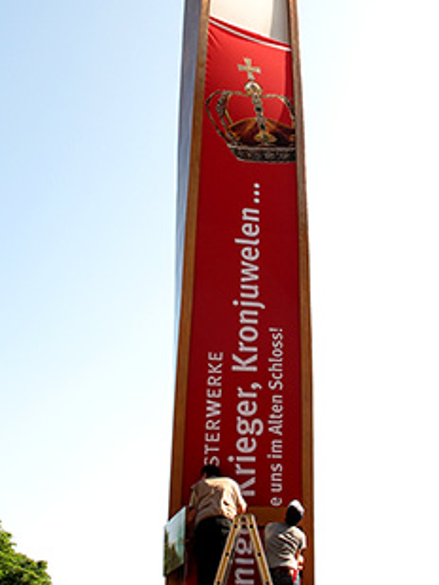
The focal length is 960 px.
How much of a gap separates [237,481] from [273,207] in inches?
144

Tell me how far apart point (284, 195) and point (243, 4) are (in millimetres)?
3091

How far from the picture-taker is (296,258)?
12592 millimetres

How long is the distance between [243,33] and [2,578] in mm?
32460

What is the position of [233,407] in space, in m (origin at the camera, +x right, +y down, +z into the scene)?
(0.17, 1.39, 11.69)

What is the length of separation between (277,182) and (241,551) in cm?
483

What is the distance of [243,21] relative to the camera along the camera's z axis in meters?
13.7

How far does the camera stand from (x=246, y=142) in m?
13.0

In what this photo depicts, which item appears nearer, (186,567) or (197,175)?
(186,567)

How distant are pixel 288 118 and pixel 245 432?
4485mm

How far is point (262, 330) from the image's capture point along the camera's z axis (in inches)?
477

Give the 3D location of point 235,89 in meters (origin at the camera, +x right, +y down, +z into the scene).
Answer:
(0.22, -2.78, 13.17)

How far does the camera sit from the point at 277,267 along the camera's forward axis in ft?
40.9

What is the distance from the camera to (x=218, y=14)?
44.7 feet

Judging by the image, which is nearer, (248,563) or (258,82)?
(248,563)

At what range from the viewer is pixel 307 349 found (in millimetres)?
12184

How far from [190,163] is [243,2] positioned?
286 cm

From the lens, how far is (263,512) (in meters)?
11.3

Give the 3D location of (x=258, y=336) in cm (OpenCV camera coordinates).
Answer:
(48, 54, 1208)

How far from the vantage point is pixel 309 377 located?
12042 millimetres

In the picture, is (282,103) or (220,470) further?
(282,103)
